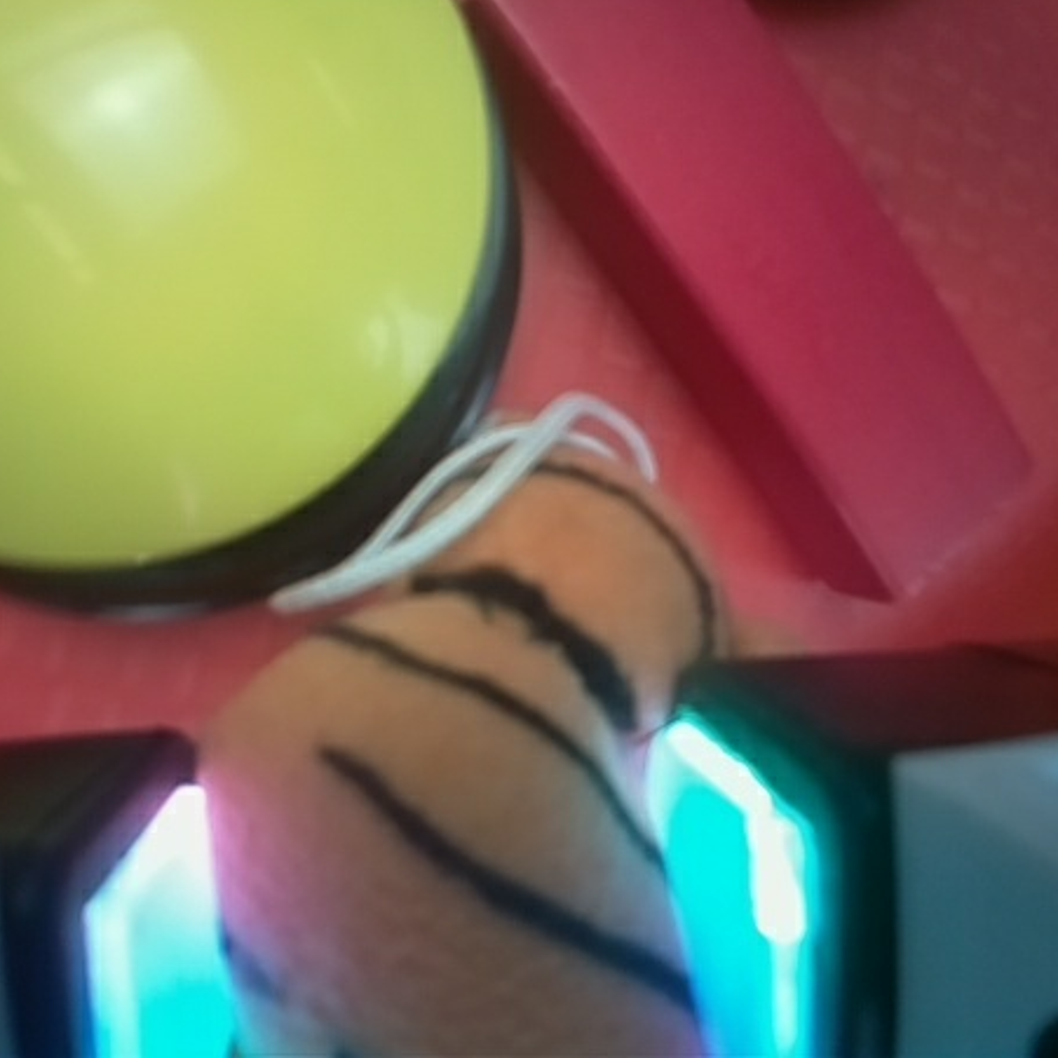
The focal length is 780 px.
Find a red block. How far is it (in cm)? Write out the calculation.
Pixel: (655, 106)
Edges: (644, 321), (857, 172)
Size in pixels = √((857 - 644)² + (321 - 172)²) = 260 px
Real size ≈ 3.2 cm
Depth = focal length · real size / size in pixels = 780 · 3.2 / 260 = 9.6 cm
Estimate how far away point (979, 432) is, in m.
0.10
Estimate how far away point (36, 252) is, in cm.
6.1
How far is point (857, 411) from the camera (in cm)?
9.6
